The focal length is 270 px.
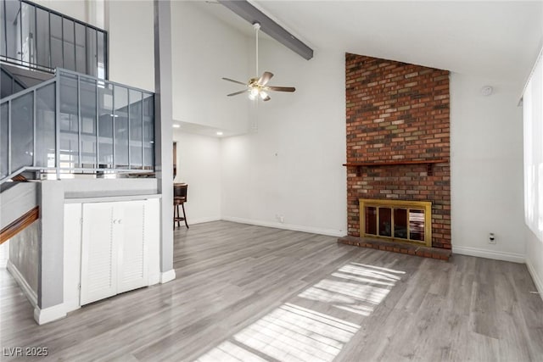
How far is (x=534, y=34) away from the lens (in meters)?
2.31

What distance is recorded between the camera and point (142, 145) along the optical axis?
319 centimetres

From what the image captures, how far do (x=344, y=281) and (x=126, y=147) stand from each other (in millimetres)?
3014

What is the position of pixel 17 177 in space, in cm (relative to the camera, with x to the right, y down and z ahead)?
(-298, -4, 313)

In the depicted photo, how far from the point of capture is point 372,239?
5.02m

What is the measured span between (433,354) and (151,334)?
6.95 ft

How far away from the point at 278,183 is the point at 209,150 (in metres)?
2.37

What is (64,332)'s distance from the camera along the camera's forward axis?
216 cm

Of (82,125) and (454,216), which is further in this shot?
(454,216)

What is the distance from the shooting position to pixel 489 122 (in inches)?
160

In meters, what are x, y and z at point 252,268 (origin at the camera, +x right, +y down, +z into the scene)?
(-0.26, 1.21, 3.70)

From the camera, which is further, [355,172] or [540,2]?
[355,172]

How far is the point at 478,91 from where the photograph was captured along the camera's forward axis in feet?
13.5

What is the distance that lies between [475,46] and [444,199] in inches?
94.0

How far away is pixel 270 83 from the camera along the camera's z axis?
263 inches

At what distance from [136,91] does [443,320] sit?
3.94 meters

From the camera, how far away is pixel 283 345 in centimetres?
201

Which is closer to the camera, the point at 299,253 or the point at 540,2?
the point at 540,2

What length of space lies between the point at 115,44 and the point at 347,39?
394 centimetres

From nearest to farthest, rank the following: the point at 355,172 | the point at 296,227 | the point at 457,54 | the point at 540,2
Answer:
the point at 540,2 → the point at 457,54 → the point at 355,172 → the point at 296,227

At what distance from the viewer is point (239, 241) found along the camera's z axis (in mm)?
5258

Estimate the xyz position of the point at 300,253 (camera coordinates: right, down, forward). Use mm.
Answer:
(483, 1205, 4406)

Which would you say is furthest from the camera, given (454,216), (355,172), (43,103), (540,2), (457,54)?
(355,172)
